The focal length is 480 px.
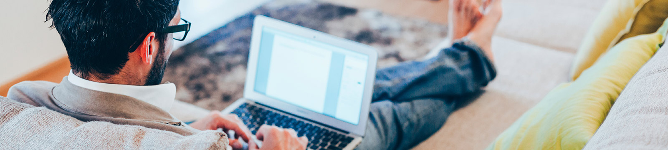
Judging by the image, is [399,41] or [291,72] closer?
[291,72]

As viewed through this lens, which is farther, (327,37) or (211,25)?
(211,25)

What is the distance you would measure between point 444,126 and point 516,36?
69 cm

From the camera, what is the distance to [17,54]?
6.96ft

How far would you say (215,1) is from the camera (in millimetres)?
3072

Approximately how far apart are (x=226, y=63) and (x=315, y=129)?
129 cm

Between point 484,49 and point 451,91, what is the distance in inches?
9.3

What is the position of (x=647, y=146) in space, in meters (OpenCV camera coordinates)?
(0.36, 0.08, 0.56)

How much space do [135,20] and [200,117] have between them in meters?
0.58

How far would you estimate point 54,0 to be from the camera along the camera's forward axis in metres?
0.76

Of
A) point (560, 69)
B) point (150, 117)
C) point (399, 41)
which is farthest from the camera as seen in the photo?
point (399, 41)

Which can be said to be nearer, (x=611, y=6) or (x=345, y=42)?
(x=345, y=42)

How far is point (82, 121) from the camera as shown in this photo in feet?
2.19

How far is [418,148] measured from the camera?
1.24 m

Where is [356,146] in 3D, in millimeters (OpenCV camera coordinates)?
(54, 168, 1143)

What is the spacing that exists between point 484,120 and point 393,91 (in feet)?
0.85

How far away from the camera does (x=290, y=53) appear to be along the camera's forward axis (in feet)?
3.89

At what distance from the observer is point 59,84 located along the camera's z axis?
0.81m

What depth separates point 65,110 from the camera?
2.52 ft

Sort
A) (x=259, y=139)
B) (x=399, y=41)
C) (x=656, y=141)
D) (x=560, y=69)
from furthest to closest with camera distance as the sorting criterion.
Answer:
1. (x=399, y=41)
2. (x=560, y=69)
3. (x=259, y=139)
4. (x=656, y=141)

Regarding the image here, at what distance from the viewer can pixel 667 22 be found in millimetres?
1114

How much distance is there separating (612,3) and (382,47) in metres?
1.29

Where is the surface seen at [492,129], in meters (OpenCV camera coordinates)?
(0.41, 0.14, 1.26)
